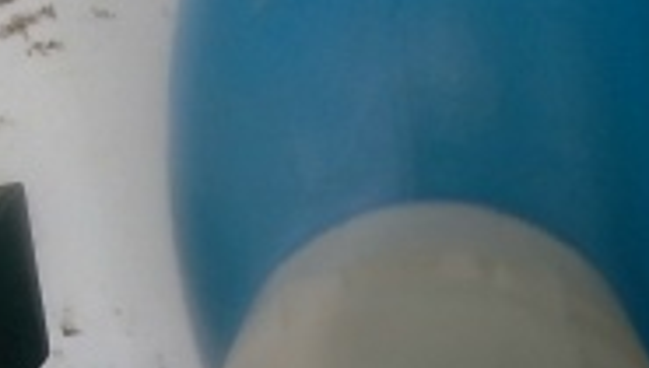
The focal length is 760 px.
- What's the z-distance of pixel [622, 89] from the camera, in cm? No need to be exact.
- about 8 centimetres
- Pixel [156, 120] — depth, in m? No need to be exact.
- about 0.28 metres
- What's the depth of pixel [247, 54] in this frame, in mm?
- about 85 millimetres
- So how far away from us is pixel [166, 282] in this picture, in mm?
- about 304 millimetres
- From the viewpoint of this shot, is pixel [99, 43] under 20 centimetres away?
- no
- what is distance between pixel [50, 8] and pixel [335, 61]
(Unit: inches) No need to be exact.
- about 9 inches
